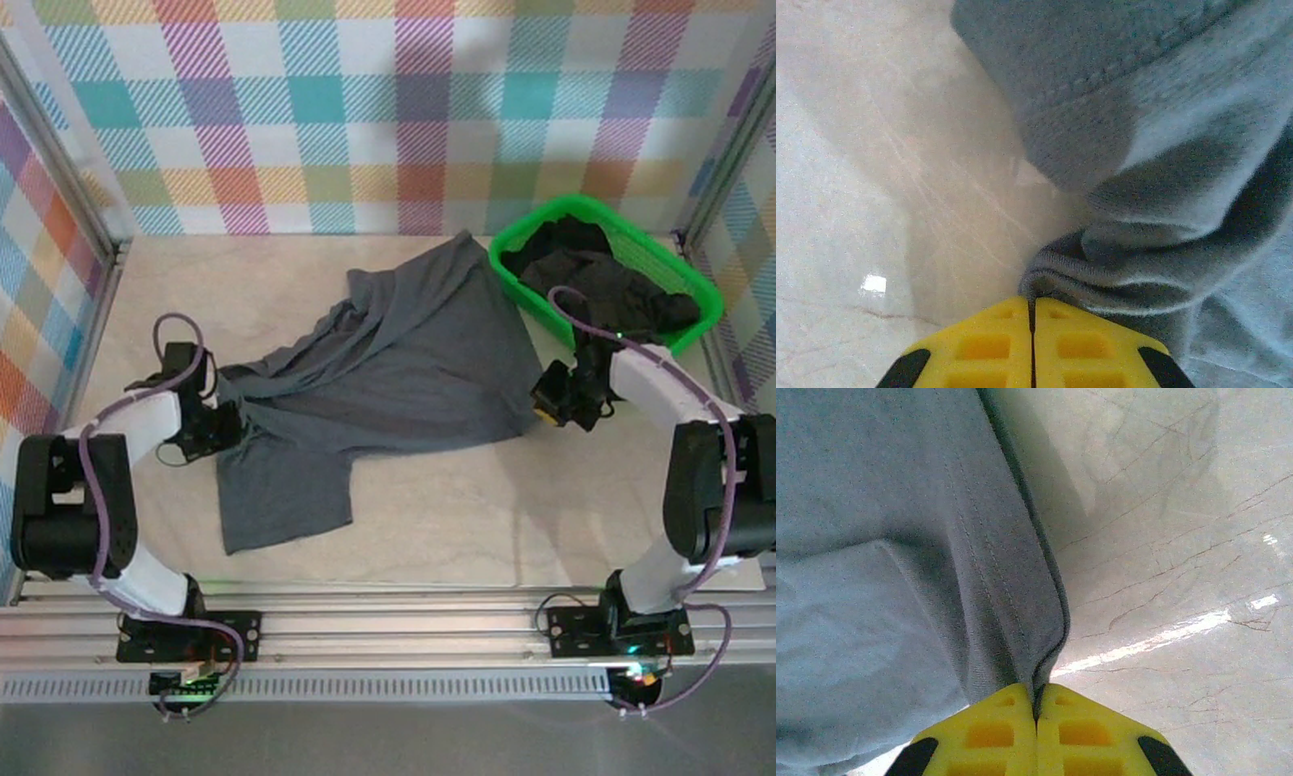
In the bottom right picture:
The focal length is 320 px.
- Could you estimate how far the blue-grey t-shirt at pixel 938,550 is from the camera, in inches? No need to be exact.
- approximately 6 in
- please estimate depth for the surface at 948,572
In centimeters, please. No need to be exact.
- approximately 15 cm
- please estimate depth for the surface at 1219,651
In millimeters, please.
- approximately 126 mm
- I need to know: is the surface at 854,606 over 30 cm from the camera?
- no
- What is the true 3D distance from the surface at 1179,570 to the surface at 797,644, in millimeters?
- approximately 231 mm
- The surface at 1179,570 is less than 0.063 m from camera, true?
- no
